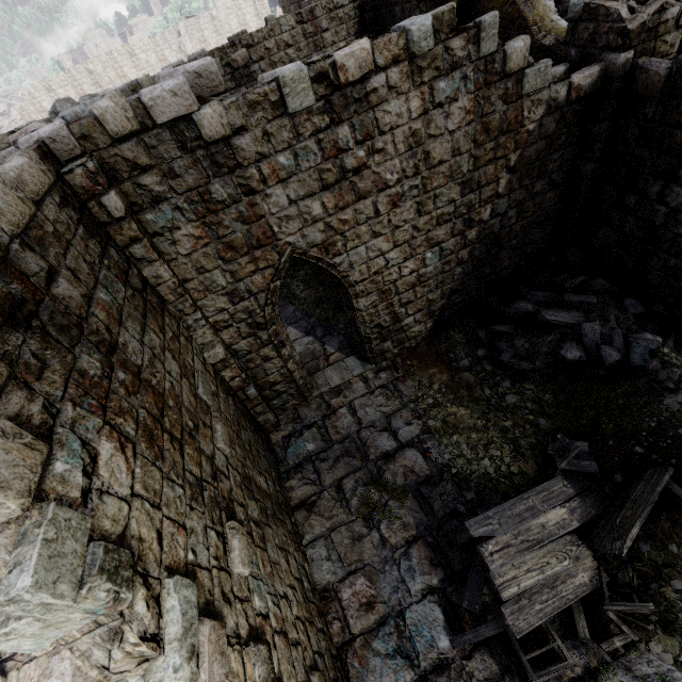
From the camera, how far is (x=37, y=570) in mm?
1945

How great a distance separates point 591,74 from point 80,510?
9.43 m

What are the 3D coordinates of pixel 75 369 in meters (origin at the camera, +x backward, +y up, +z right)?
(-2.97, -0.25, -2.31)

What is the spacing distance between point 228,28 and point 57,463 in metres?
52.1

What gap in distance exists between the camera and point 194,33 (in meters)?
45.0

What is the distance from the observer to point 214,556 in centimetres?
375

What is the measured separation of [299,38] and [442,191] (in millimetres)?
9797

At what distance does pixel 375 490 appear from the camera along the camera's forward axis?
23.5 feet

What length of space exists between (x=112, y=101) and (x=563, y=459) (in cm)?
857

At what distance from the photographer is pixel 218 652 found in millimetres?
2979

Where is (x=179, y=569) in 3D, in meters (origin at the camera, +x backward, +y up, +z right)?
(-3.11, -2.09, -1.47)

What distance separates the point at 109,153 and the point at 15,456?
4.14m

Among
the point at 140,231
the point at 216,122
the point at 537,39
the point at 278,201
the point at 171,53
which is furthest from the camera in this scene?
the point at 171,53

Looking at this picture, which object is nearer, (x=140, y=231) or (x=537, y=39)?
(x=140, y=231)

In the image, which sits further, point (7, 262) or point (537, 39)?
point (537, 39)

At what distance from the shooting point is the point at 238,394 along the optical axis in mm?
7508

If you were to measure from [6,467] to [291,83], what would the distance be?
5162 millimetres

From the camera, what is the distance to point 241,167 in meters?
5.12

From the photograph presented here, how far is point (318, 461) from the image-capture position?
25.9 ft

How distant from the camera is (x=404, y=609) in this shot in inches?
229

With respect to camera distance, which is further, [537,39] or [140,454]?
[537,39]

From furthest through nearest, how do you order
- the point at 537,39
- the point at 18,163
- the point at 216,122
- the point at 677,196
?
the point at 537,39 → the point at 677,196 → the point at 216,122 → the point at 18,163

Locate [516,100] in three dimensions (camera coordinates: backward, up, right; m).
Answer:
(-6.01, 4.23, 3.09)
